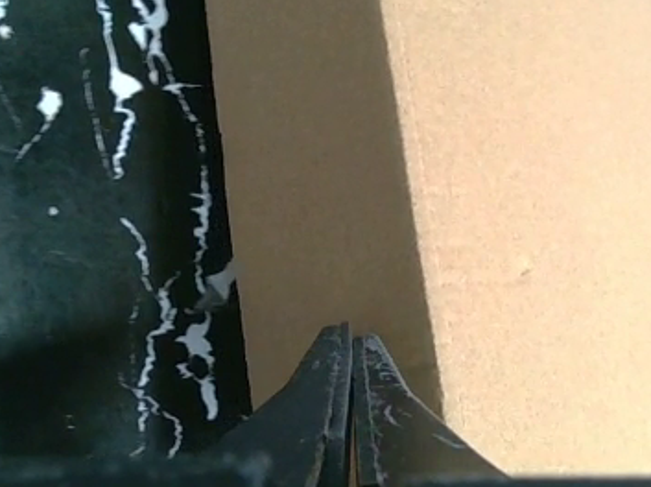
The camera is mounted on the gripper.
Query: Depth to pixel (399, 248), please. A rough figure will do. Use a full sentence.
Result: Relative to the camera, pixel (399, 248) sits at a depth of 154 mm.
Query: Depth to pixel (644, 150), please. A rough figure will do. Use a full sentence.
Result: Relative to the camera, pixel (644, 150) sits at a depth of 249 mm.
Query: Depth to pixel (118, 384), please. A rough figure will do. Use a full sentence.
Result: Relative to the camera, pixel (118, 384) sits at a depth of 181 mm.
Query: Depth to pixel (19, 294), please. A rough figure will do. Use a full sentence.
Result: Relative to the camera, pixel (19, 294) sits at a depth of 166 mm.
Query: Depth to pixel (412, 130), please. A rough figure will do. Use a full sentence.
Result: Relative to the camera, pixel (412, 130) sits at a depth of 158 mm.
Query: Depth to pixel (578, 380), please. A rough figure will do. Use a full sentence.
Result: Relative to the camera, pixel (578, 380) sits at a depth of 189 mm.
Query: Checking: how far is pixel (508, 391) from my camera right now? A rough figure will do. Use a full sentence.
Result: From the look of it, pixel (508, 391) is 165 mm from the camera.
